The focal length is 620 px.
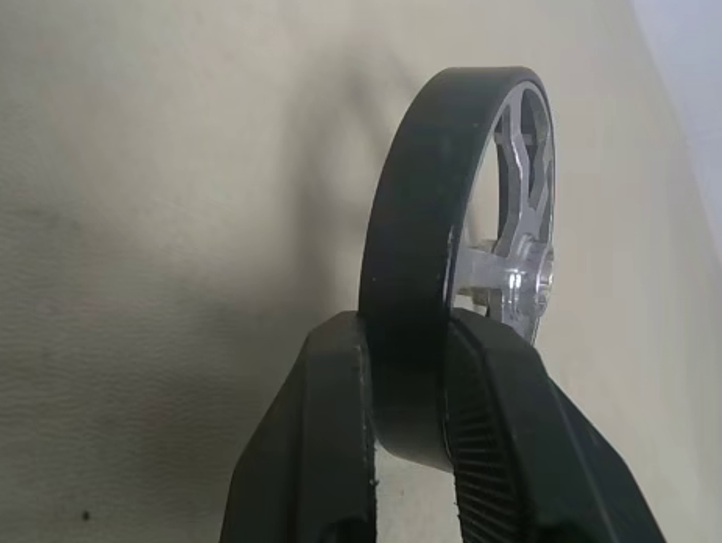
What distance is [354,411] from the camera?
68 mm

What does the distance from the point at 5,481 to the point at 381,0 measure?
15.4 cm

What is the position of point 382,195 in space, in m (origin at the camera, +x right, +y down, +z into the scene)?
(0.003, -0.012, 0.099)

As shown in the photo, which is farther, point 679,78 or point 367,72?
point 679,78

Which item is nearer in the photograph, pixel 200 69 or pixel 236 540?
pixel 236 540

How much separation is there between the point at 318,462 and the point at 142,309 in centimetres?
4.2

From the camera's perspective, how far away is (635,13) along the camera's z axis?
23.85 inches

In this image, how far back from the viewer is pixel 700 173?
75.3cm

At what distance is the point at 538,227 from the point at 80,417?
11.8 centimetres

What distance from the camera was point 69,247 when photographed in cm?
8.4

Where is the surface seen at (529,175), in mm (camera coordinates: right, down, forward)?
(41, -24, 153)

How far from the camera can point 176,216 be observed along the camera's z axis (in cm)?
9.9

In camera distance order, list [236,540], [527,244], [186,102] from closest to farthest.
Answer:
[236,540], [186,102], [527,244]

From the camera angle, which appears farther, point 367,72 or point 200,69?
point 367,72

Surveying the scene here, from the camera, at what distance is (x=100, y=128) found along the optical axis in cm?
9.1

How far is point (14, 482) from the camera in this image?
7.2 centimetres

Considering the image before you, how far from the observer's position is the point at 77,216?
0.085 m

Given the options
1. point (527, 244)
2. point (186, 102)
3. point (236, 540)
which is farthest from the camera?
point (527, 244)

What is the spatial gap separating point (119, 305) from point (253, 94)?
54 millimetres

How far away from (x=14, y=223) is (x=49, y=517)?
0.038 m

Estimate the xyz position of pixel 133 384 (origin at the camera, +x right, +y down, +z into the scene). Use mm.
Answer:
(-33, 16, 87)

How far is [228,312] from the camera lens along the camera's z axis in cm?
10.4
